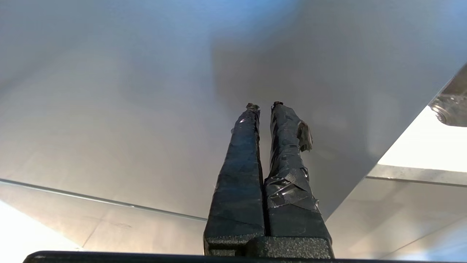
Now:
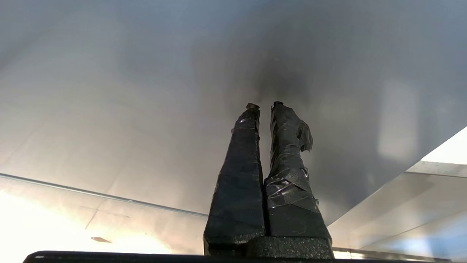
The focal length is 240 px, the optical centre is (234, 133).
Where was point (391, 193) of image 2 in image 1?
[384, 203]
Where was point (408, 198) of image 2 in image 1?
[401, 209]
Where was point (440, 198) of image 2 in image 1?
[431, 208]
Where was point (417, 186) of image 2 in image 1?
[408, 195]
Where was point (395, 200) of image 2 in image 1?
[389, 211]
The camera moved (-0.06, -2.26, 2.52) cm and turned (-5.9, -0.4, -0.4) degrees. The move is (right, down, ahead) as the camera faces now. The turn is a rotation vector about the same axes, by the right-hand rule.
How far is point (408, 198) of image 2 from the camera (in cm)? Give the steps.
Same point in image 1: (401, 209)
Lens distortion: small
Without the rotation = (401, 209) rotated by (5.9, 0.4, 0.4) degrees = (399, 184)
Shift in y = 184 - 198 = -14 px
Pixels from centre = 184 - 133 = 51 px
Depth = (focal length · move down - pixels from centre · move ahead) / shift = (240 · (-2.26) - 51 · 2.52) / (-14) = (-542.4 - 128.52) / (-14) = -670.92 / (-14) = 47.9 cm
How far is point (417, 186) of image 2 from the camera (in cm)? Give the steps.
Same point in image 1: (408, 195)
Lens distortion: small
Without the rotation = (408, 195) rotated by (5.9, 0.4, 0.4) degrees = (407, 171)
Shift in y = 171 - 186 = -15 px
Pixels from centre = 171 - 133 = 38 px
Depth = (focal length · move down - pixels from centre · move ahead) / shift = (240 · (-2.26) - 38 · 2.52) / (-15) = (-542.4 - 95.76) / (-15) = -638.16 / (-15) = 42.5 cm
